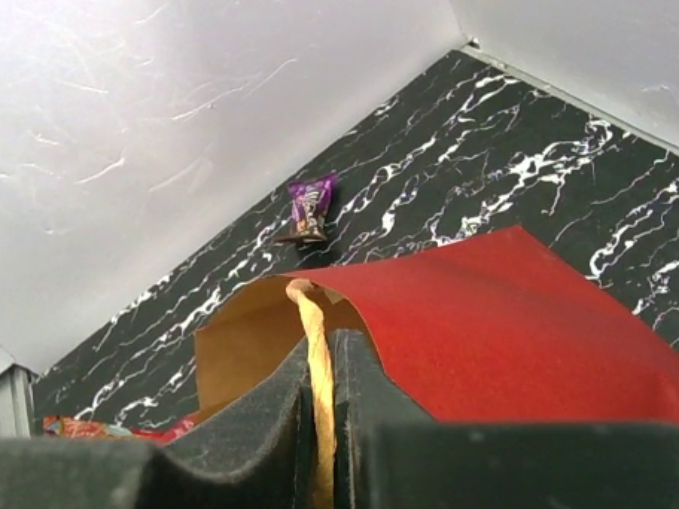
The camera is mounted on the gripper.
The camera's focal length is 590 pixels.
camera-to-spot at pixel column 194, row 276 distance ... 29 inches
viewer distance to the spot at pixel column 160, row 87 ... 26 inches
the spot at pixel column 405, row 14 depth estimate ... 29 inches
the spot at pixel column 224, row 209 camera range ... 30 inches
